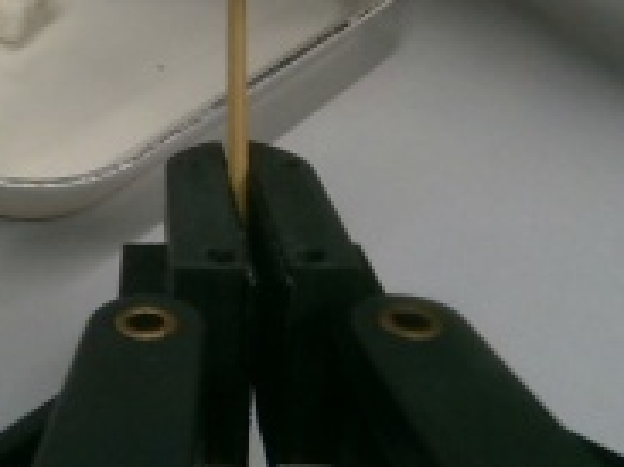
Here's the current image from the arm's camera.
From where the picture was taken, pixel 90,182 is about 13cm away.
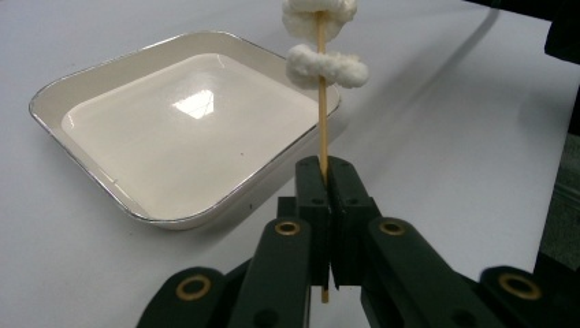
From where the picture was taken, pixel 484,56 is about 29cm away.
